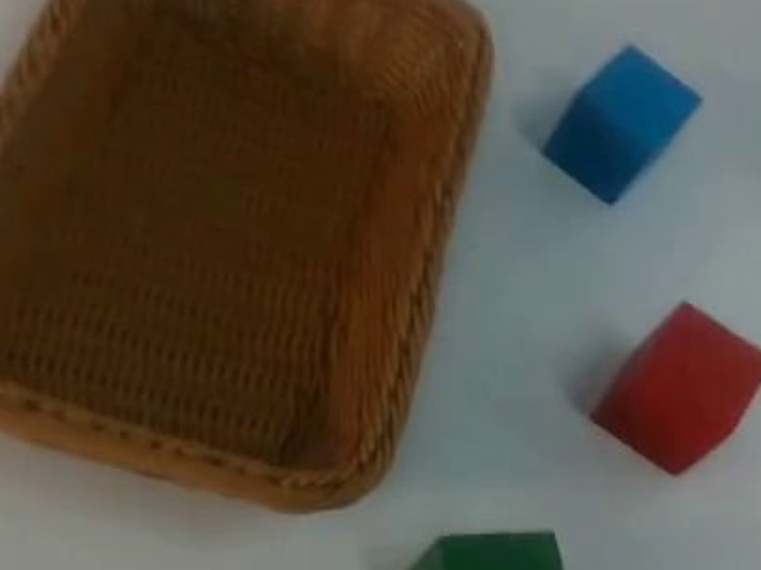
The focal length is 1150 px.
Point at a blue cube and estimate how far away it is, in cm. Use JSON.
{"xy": [626, 113], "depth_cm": 56.3}
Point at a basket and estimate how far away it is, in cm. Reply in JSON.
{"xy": [169, 272], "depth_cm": 50.7}
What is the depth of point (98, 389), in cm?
47.2
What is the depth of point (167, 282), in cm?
50.4
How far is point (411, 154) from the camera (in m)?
0.54
